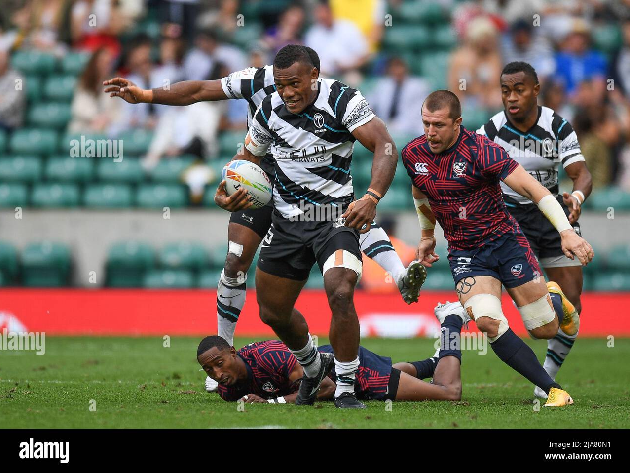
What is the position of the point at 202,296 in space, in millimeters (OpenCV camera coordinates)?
(-1726, 928, 12758)

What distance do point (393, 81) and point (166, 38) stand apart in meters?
4.63

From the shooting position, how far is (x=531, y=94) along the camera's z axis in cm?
729

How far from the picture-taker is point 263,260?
654cm

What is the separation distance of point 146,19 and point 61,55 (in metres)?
1.98

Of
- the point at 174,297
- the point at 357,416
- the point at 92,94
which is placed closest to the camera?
the point at 357,416

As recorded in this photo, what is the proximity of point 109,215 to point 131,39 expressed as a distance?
14.5ft

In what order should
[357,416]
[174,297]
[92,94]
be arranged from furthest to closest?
[92,94], [174,297], [357,416]

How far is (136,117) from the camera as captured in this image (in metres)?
16.1

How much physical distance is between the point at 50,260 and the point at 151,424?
942cm

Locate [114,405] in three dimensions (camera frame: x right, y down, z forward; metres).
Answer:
(-1.49, 1.25, 6.16)

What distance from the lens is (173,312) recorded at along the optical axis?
1284 centimetres

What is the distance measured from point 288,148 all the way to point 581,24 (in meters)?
12.6

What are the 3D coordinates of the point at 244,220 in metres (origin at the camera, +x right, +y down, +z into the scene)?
(-0.63, -0.14, 7.47)

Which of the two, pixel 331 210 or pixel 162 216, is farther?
pixel 162 216

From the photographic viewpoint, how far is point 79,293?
41.9 feet

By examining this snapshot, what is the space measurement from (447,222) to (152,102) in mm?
2639

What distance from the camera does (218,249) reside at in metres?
14.3

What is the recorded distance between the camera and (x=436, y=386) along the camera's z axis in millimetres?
6906

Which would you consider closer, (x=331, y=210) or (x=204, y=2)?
(x=331, y=210)

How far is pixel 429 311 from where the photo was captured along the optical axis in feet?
42.1

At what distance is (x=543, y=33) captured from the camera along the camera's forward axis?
677 inches
